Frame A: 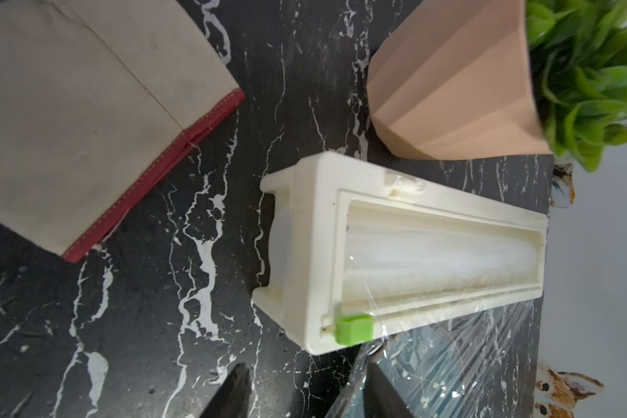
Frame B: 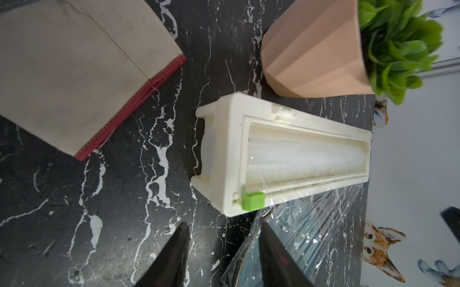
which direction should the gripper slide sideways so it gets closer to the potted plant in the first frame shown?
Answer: right
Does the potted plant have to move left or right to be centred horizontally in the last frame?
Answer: left
